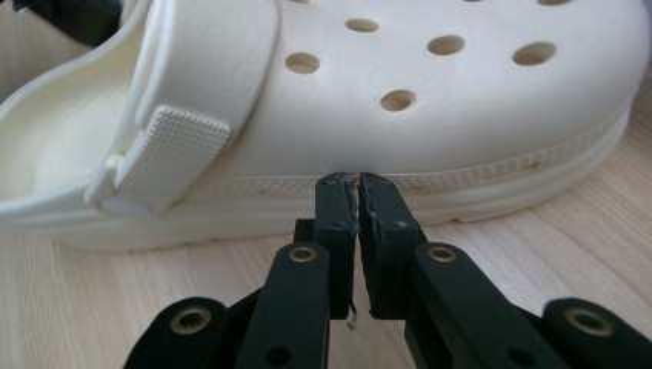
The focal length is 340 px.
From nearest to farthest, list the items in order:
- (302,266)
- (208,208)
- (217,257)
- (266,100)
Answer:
(302,266)
(266,100)
(208,208)
(217,257)

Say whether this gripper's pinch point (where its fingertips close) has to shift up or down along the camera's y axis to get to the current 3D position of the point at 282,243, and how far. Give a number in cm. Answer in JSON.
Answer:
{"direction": "down", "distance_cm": 1.9}

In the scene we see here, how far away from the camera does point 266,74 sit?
8.6 centimetres

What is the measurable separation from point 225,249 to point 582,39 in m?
0.151

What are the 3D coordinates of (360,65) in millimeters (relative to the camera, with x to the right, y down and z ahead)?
(10, -33, 93)

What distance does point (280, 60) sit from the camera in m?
0.089

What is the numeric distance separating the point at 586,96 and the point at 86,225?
0.194 m

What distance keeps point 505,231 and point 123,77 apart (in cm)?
17.2

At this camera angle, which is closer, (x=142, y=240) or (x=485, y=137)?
(x=485, y=137)

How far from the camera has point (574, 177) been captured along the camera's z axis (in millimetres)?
126

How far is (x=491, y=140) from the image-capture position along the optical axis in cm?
9.3

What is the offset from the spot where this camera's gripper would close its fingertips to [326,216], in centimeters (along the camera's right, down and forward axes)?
(-0.8, 0.1, -3.3)

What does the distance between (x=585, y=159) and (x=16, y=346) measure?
10.25 inches

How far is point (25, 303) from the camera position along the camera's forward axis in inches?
6.78

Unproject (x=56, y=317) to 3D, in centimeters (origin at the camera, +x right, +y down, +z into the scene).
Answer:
(-13.3, 6.6, 16.4)

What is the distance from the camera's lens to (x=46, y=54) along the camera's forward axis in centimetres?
25.7

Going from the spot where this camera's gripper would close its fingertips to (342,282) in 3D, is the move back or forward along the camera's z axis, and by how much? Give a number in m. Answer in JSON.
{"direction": "back", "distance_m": 0.036}

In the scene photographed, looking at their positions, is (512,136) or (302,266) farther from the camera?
(512,136)

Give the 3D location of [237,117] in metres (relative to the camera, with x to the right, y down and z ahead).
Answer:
(-0.023, -0.017, 0.087)

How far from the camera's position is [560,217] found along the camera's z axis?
12.7cm

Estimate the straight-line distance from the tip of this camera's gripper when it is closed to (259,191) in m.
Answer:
0.033

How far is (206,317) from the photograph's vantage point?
0.186 ft

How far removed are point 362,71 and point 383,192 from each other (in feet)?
0.112

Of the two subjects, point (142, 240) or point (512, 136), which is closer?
point (512, 136)

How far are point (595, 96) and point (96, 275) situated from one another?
22.4 cm

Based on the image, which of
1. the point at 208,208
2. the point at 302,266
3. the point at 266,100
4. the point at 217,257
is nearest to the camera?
the point at 302,266

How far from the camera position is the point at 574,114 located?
111mm
